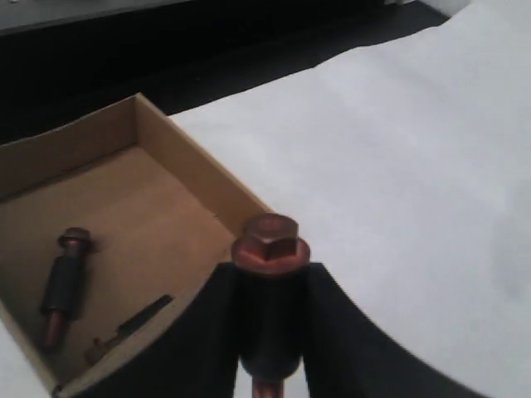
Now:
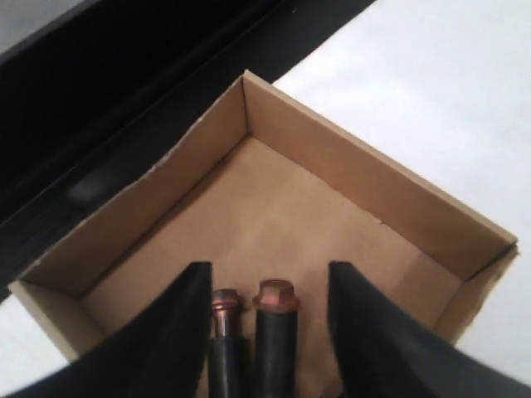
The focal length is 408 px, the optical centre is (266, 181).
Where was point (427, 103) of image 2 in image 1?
[268, 155]
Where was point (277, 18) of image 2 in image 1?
[184, 81]
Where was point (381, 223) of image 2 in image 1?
[214, 216]
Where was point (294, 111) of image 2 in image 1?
[165, 124]
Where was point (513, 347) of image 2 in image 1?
hidden
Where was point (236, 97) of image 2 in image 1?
[127, 109]
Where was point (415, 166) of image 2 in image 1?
[247, 189]
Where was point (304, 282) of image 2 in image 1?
[144, 243]
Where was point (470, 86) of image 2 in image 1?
[298, 152]
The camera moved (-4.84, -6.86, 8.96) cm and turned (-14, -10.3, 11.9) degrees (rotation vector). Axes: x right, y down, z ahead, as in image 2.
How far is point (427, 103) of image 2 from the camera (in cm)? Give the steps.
Match in image 1: (268, 155)
Lens distortion: small
With the camera's turn undone = (268, 155) rotated by (14, 10.3, -11.9) degrees = (327, 43)
Parallax in x = 327 − 427 = -100 px
Pixels from centre = 327 − 266 = 61 px
Depth = (focal length × move right − pixels from centre × move ahead) ÷ parallax = (408 × (-4.84) − 61 × 8.96) ÷ (-100) = (-1974.72 − 546.56) ÷ (-100) = -2521.28 ÷ (-100) = 25.2 cm
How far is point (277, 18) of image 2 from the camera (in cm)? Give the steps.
Match in image 1: (184, 81)
Lens distortion: small
With the camera's turn undone = (184, 81) rotated by (14, 10.3, -11.9) degrees = (224, -16)
Parallax in x = 224 − 277 = -53 px
Pixels from centre = 224 − 266 = -42 px
Depth = (focal length × move right − pixels from centre × move ahead) ÷ parallax = (408 × (-4.84) − (-42) × 8.96) ÷ (-53) = (-1974.72 − (-376.32)) ÷ (-53) = -1598.4 ÷ (-53) = 30.2 cm
